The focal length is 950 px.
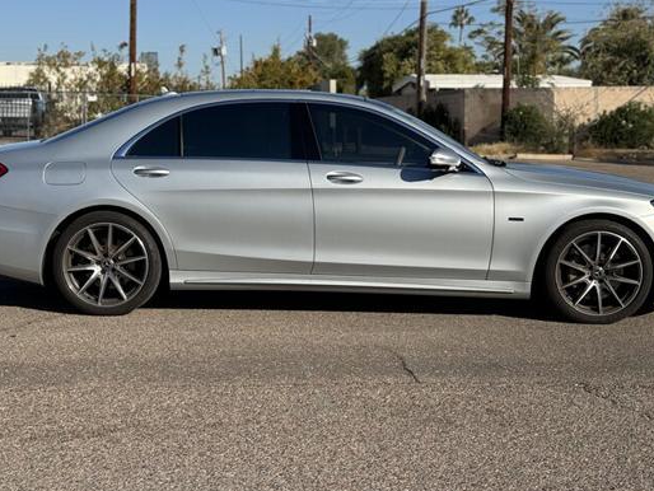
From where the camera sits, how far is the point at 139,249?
660cm

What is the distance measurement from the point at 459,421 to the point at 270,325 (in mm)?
2169

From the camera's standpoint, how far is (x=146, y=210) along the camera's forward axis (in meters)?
6.54

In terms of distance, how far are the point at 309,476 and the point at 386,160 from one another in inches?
123

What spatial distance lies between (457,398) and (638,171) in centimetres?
2188

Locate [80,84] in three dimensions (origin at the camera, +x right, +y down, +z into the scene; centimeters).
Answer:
(-952, -622, 3644)

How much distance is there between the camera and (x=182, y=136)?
22.1 feet

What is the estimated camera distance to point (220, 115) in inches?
266

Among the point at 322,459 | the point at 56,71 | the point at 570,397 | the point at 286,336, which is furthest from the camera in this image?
the point at 56,71

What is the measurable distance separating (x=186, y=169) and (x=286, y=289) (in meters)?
1.09

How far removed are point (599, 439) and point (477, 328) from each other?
2.13m

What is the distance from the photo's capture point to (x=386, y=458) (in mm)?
4196

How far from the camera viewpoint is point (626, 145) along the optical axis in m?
35.0

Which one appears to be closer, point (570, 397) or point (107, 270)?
point (570, 397)

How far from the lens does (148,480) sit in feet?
12.9

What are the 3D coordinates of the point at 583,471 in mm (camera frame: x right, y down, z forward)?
(1104, 972, 4107)

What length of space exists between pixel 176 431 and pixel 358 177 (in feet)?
8.61

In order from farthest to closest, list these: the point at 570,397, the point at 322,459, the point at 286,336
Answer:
the point at 286,336
the point at 570,397
the point at 322,459

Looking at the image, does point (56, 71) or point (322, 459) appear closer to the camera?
point (322, 459)

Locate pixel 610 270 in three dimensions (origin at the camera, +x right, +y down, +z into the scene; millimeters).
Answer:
(1991, 174, 6677)

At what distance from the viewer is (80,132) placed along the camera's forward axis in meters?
6.77

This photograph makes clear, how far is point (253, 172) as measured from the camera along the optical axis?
6569 mm
